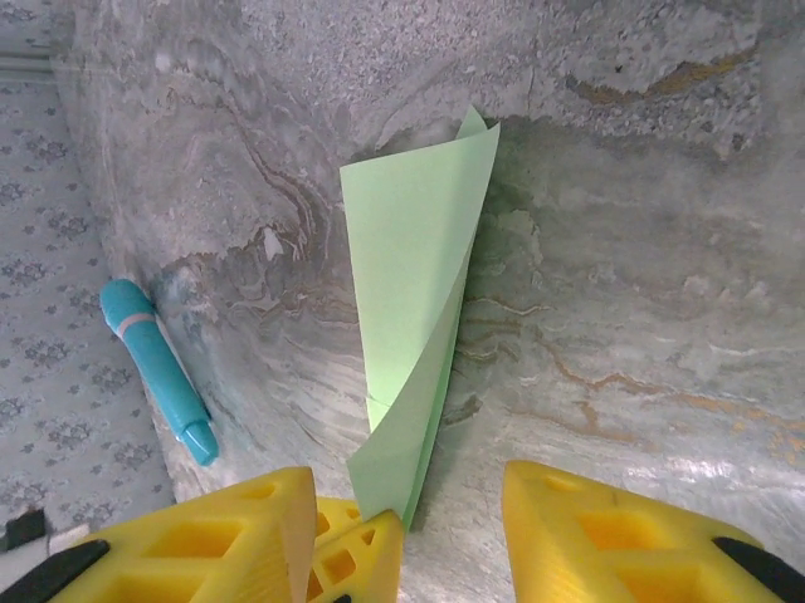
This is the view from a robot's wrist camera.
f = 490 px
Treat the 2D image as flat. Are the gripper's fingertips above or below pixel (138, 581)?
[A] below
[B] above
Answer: B
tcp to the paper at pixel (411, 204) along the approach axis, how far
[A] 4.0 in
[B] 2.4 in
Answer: A
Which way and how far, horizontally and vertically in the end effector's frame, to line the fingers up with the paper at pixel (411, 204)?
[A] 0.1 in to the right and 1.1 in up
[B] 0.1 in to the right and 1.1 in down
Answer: A
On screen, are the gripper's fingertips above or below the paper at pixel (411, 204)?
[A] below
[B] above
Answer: A
